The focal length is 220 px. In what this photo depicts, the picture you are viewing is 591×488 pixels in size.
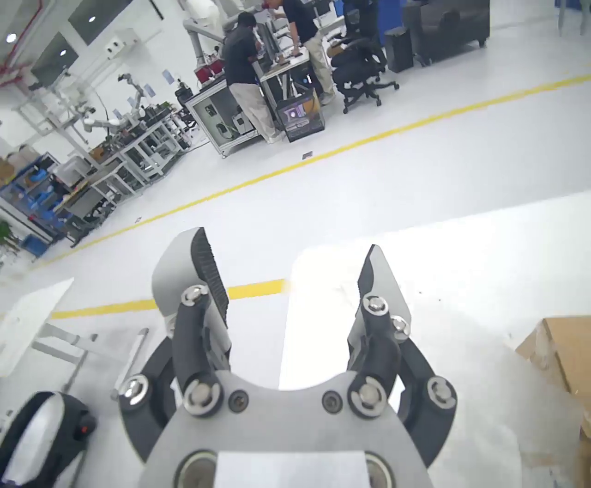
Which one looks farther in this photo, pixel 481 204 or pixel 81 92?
pixel 81 92

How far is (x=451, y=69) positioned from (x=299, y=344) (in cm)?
329.5

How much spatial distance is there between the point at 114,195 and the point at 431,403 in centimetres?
579.2

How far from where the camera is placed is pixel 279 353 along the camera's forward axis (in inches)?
43.78

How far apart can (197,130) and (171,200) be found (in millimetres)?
2788

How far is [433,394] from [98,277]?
3472mm

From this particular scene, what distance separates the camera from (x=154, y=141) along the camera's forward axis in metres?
4.29

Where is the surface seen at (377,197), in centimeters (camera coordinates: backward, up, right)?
(-150.8, 33.2, 62.0)

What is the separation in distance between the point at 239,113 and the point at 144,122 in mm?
2713

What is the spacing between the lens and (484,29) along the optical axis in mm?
2153

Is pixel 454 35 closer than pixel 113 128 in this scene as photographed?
Yes

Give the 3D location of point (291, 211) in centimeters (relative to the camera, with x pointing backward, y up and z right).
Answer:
(-180.9, 28.2, 3.6)

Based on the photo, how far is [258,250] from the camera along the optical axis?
1.67m

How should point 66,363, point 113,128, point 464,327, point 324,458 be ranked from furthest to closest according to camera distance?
1. point 113,128
2. point 66,363
3. point 464,327
4. point 324,458

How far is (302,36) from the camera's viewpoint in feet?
8.43

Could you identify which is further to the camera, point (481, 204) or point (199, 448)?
point (481, 204)

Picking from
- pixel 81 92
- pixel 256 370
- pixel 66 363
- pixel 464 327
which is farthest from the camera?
pixel 81 92

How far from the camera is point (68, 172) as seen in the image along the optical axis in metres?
4.05

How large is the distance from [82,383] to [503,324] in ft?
7.94

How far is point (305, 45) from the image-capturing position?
2607 mm

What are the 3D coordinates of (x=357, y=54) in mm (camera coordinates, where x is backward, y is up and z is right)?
(-2333, 2125, 780)

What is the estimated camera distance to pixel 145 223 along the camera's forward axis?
300.6 centimetres

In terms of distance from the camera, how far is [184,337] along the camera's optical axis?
0.257 feet
